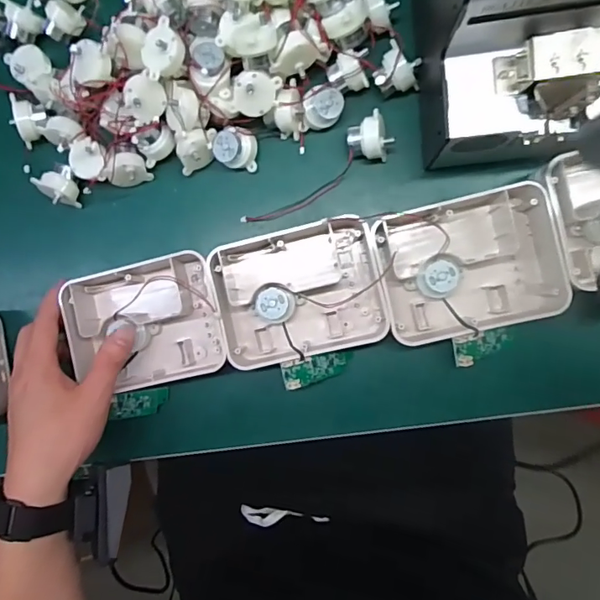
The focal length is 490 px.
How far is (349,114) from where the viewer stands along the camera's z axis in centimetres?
40.9

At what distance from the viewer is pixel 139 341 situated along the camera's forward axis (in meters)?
0.401

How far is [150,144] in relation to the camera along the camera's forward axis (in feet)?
1.311

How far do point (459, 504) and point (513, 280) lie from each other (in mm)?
222

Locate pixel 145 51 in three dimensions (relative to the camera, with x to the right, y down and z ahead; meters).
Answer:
(-0.117, -0.186, 0.362)

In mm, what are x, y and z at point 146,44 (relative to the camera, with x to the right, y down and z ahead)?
(-116, -192, 361)

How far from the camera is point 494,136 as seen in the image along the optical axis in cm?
33.8

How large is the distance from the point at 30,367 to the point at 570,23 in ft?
1.424

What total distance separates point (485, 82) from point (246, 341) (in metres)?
0.257

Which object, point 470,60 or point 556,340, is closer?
point 470,60

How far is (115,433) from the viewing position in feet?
1.312

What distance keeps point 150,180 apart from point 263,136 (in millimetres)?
104

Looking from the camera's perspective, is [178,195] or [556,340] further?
[178,195]

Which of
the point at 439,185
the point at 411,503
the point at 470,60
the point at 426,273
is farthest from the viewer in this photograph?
the point at 411,503

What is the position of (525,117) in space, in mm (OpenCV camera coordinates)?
(143, -117, 329)

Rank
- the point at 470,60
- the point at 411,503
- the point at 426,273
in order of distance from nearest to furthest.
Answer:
the point at 470,60, the point at 426,273, the point at 411,503

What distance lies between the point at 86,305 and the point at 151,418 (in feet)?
0.369

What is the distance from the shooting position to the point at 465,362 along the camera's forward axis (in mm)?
367

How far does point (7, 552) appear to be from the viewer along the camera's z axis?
318mm

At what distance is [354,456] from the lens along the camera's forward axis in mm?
499

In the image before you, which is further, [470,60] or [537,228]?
[537,228]

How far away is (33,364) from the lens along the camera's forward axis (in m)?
0.350

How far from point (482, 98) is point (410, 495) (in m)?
0.358
